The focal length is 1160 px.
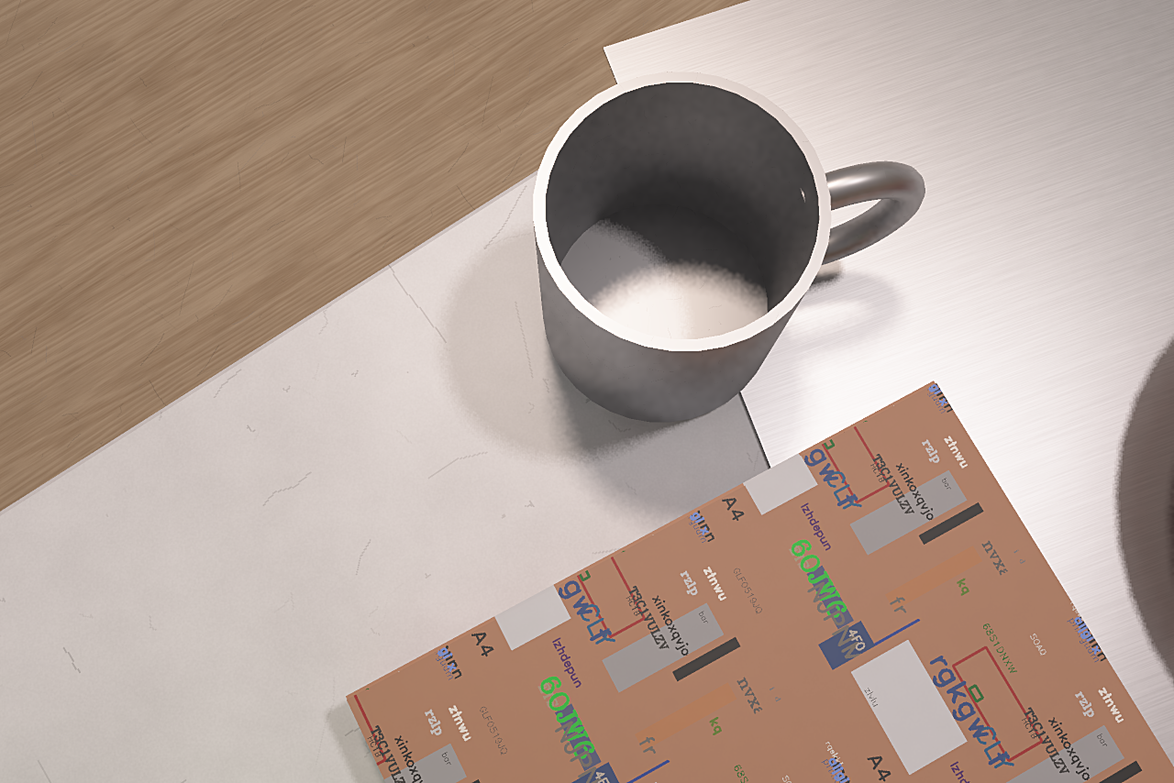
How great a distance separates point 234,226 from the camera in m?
1.029

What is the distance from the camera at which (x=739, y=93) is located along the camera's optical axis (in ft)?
0.974

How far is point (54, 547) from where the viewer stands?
1.166ft

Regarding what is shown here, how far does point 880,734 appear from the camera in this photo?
31.6 cm

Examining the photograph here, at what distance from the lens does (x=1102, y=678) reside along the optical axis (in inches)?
12.59

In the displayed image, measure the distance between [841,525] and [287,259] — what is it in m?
0.786

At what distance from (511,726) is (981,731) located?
0.128 metres

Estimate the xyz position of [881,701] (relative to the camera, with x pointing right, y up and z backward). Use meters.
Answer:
(0.081, -0.085, -0.318)

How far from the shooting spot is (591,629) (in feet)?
1.055

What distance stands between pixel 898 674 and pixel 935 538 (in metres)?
0.039

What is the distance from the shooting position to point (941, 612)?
0.323m

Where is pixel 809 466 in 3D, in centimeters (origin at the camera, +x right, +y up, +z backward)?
(6.4, -2.1, -33.3)

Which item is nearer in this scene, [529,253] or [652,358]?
[652,358]

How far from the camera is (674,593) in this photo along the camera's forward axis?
324 millimetres

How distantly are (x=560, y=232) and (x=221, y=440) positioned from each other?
125 millimetres

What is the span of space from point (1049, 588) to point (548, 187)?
0.584 feet

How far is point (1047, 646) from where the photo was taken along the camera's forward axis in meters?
0.322

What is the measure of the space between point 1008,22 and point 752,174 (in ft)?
0.439

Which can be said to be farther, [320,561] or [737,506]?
[320,561]

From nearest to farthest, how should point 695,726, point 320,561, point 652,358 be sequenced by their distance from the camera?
point 652,358, point 695,726, point 320,561

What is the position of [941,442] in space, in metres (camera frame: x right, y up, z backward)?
(0.102, -0.015, -0.334)

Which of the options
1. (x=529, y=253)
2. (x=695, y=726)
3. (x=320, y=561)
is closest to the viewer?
(x=695, y=726)

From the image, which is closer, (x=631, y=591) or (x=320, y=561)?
(x=631, y=591)
